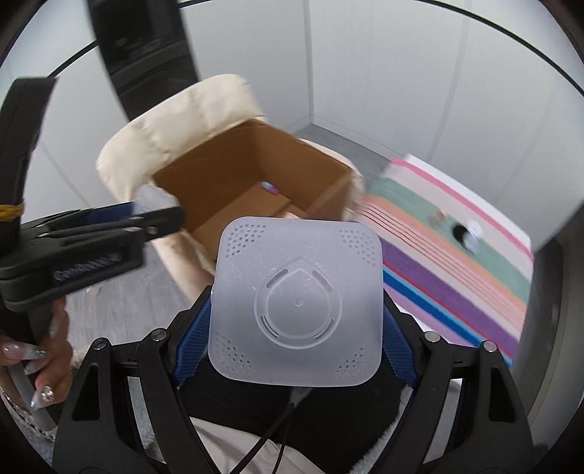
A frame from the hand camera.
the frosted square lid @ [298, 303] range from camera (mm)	96
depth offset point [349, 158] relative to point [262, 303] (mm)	1223
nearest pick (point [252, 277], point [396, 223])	point [252, 277]
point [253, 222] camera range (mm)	108
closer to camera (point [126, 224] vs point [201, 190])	point [126, 224]
